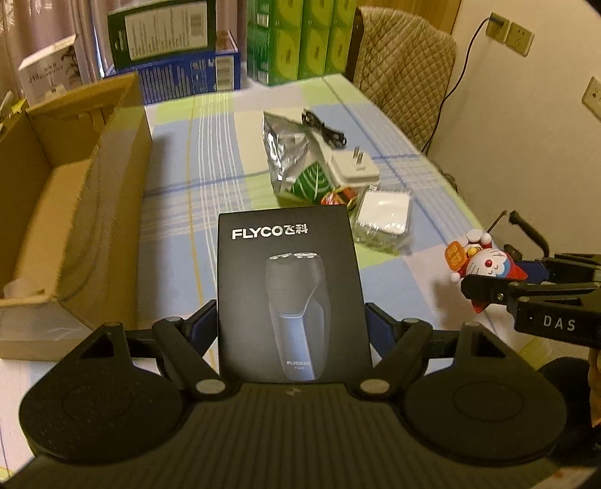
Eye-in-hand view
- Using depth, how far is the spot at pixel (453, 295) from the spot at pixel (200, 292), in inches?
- approx. 10.9 inches
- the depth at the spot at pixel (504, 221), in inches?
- approx. 28.5 inches
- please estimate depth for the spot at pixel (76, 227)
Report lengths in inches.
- approx. 5.7 inches
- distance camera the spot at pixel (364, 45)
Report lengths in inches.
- approx. 24.0 inches
